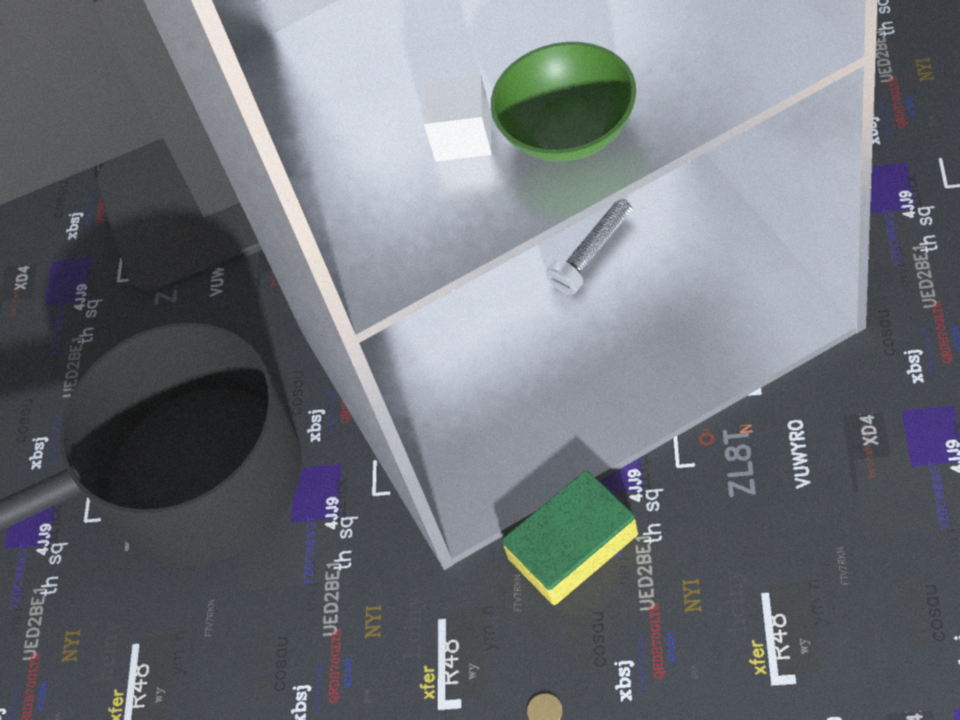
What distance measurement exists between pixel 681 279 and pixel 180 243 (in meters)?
0.449

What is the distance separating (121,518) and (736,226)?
21.78 inches

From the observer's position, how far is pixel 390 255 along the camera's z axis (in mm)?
1030

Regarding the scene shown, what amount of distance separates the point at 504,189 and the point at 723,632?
14.88 inches

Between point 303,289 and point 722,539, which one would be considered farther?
point 722,539

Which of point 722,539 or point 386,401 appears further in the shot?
point 386,401

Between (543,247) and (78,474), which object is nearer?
(78,474)

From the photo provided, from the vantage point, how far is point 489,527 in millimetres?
1267

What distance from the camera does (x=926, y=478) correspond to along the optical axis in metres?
1.235

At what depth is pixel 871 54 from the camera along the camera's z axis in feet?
3.449

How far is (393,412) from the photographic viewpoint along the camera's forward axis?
52.71 inches

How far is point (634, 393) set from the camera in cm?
130.9

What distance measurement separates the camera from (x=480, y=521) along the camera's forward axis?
50.04 inches

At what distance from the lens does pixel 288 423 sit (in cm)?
131.0

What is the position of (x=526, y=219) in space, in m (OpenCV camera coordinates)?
(0.029, -0.087, 1.026)

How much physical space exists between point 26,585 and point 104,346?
228 millimetres

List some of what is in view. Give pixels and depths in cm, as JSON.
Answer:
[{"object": "bolt", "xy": [587, 249], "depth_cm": 136.7}, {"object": "sponge", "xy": [570, 537], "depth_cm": 122.4}]

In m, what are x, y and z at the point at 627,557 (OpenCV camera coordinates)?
(0.111, 0.149, 1.242)
